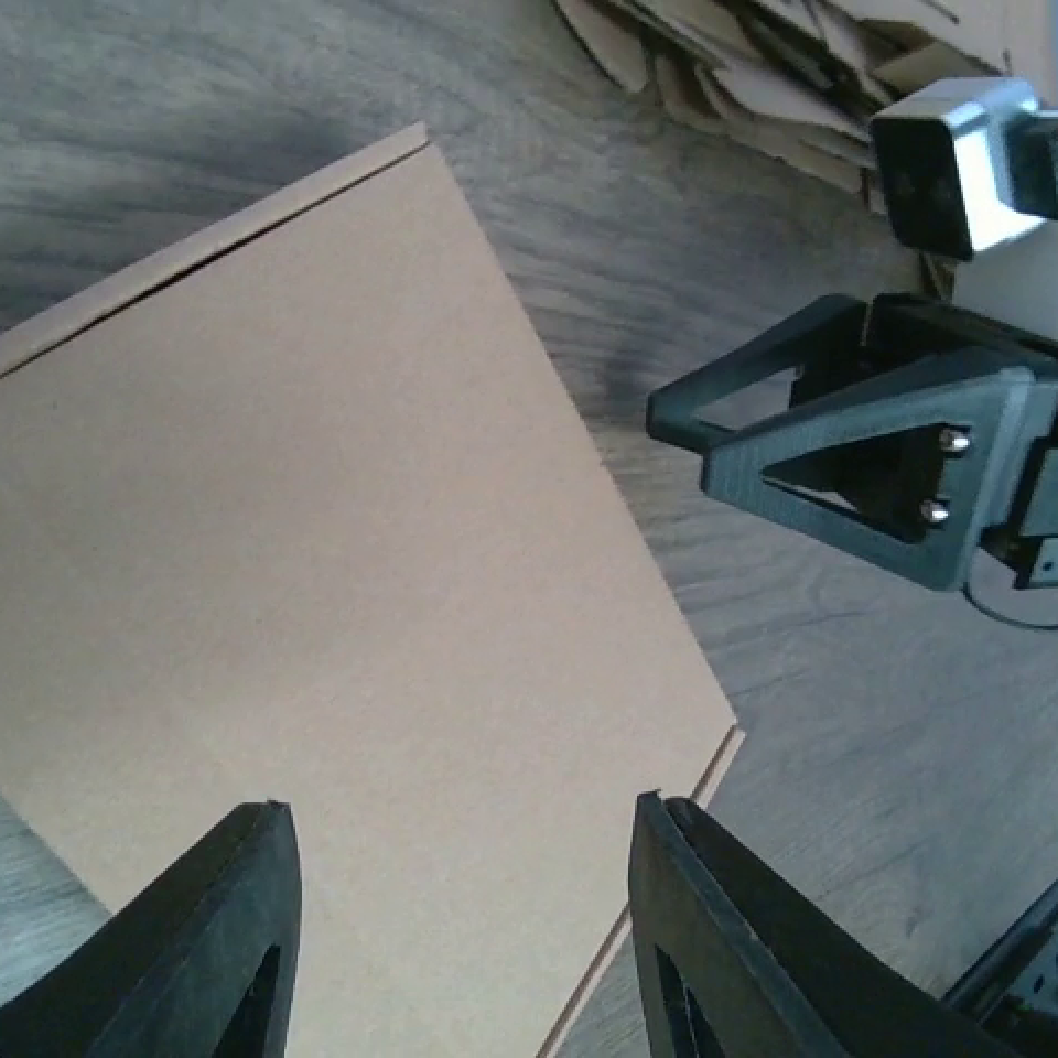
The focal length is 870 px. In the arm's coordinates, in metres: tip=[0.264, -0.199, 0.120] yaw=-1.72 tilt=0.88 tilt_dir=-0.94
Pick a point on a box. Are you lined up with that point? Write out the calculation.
Box: pixel (267, 523)
Going straight down, the gripper lands at: (202, 783)
Gap right in the picture: about 0.012 m
Gap up in the picture: about 0.046 m
Picture right, in the arm's axes = (cos(yaw), sin(yaw)) = (cos(-1.72), sin(-1.72)) = (-0.149, -0.989)
Picture up, in the arm's axes = (-sin(yaw), cos(yaw)) = (0.989, -0.149)
Move = gap right * picture right + gap up * picture up = 0.012 * (-0.149, -0.989) + 0.046 * (0.989, -0.149) = (0.044, -0.019) m
New position = tip + move = (0.264, -0.199) + (0.044, -0.019) = (0.308, -0.218) m
Length of the move = sqrt(0.044^2 + (-0.019)^2) = 0.048 m
Lined up (within 0.02 m)? 0.048 >= 0.02, so no
